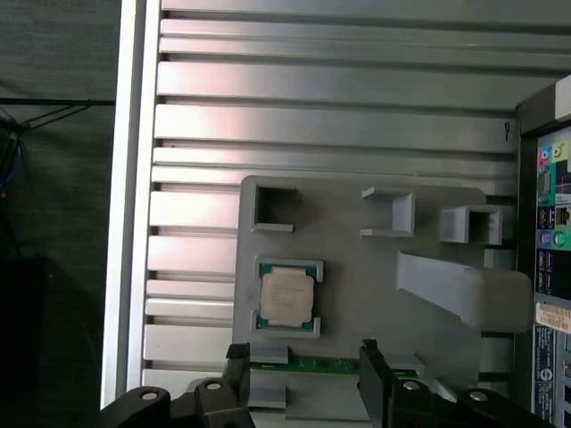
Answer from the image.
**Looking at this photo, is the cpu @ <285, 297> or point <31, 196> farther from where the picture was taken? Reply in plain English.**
Between the cpu @ <285, 297> and point <31, 196>, the object deeper in the scene is point <31, 196>.

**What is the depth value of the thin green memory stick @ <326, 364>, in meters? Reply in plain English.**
Seen from the camera, the thin green memory stick @ <326, 364> lies at a depth of 0.295 meters.

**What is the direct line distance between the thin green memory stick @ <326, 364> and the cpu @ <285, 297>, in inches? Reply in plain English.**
Measured in 3D, the distance from the thin green memory stick @ <326, 364> to the cpu @ <285, 297> is 2.6 inches.

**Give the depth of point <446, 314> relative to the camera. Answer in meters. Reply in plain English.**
The estimated depth of point <446, 314> from the camera is 0.309 meters.

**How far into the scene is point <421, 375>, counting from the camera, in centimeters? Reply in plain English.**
The estimated depth of point <421, 375> from the camera is 28.2 centimeters.

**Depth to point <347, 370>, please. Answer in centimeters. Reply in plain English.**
From the lens, point <347, 370> is about 28.7 centimeters away.

